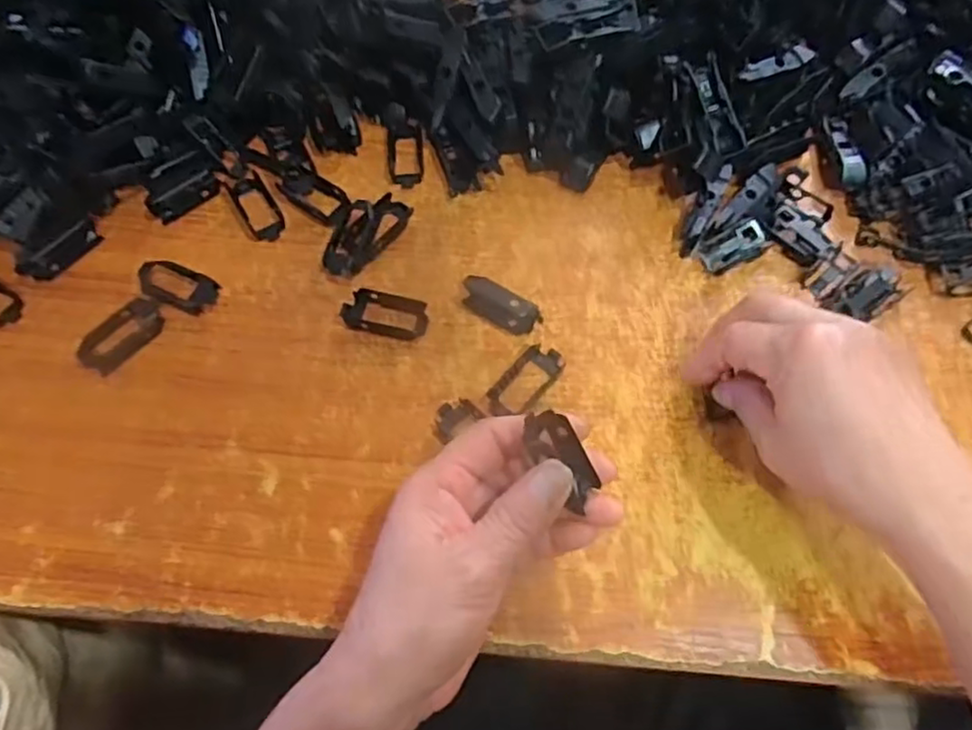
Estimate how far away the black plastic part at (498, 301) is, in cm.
39.7
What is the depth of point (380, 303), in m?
0.402
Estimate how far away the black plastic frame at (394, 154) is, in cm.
45.6
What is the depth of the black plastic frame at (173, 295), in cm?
40.7
